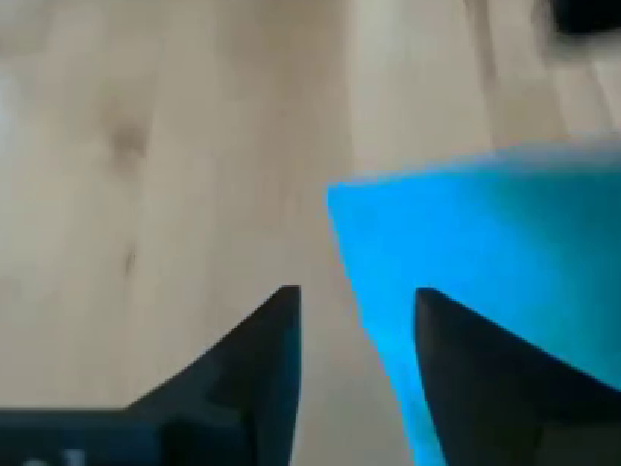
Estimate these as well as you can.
Compare the depth of the spot at pixel 371,412 and the spot at pixel 573,9; which is closer to the camera? Use a full sentence. Of the spot at pixel 371,412 and the spot at pixel 573,9, nearest the camera position is the spot at pixel 573,9.
Compare the depth of the spot at pixel 354,226 and the spot at pixel 155,29; which is closer to the camera? Use a full sentence. Of the spot at pixel 354,226 and the spot at pixel 155,29, nearest the camera position is the spot at pixel 354,226.
Compare the depth of the spot at pixel 495,84 and the spot at pixel 302,269; which is closer to the camera? Use a full sentence. Of the spot at pixel 495,84 and the spot at pixel 302,269, nearest the camera position is the spot at pixel 302,269.
If I'm looking through this camera, how far away is the spot at pixel 90,196? Use a full sentence. The distance from the camera to the spot at pixel 90,196 is 32.4 cm.
